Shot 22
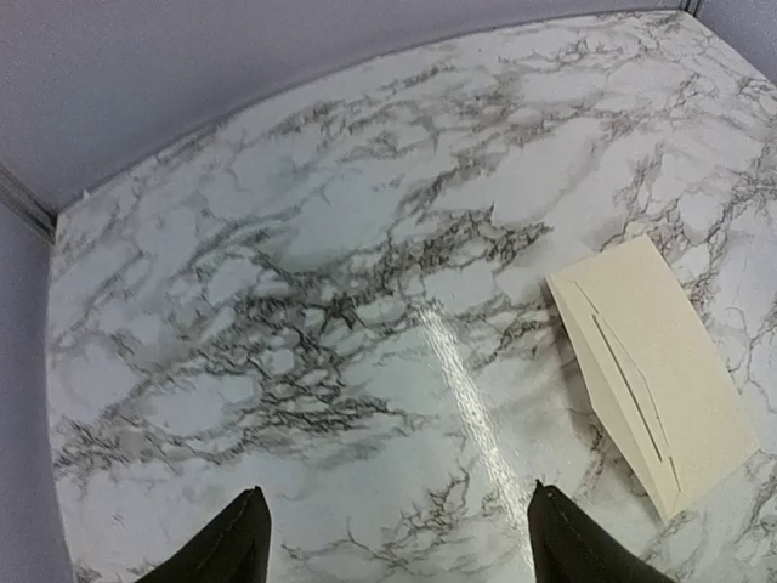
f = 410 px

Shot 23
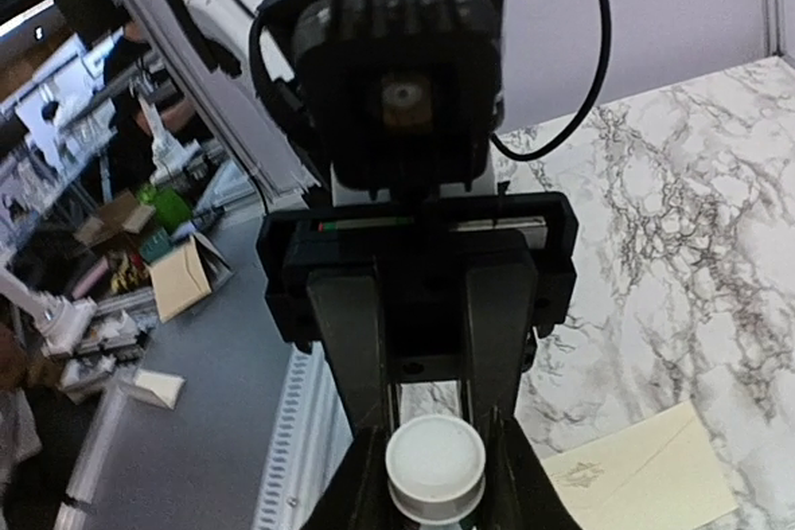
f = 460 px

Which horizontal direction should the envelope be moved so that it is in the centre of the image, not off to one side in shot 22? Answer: Left.
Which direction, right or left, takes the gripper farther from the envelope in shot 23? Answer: Left.
